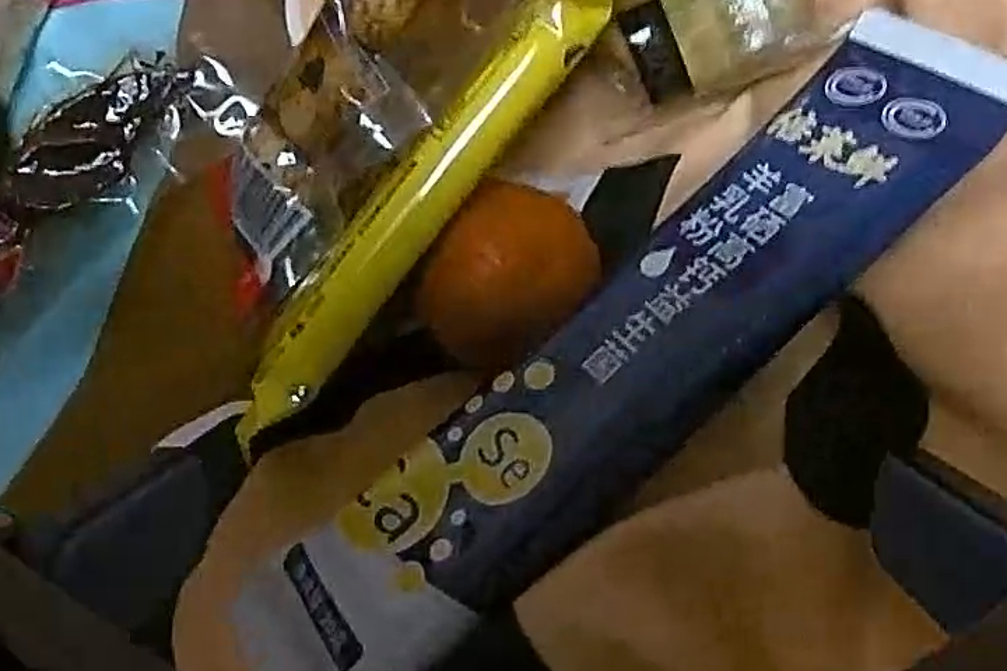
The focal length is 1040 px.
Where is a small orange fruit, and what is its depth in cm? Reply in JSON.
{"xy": [512, 262], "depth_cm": 19.4}
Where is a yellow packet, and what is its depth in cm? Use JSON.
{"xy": [309, 337], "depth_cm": 18.4}
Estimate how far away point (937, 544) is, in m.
0.107
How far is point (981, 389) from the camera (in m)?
0.146
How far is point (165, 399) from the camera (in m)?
0.220
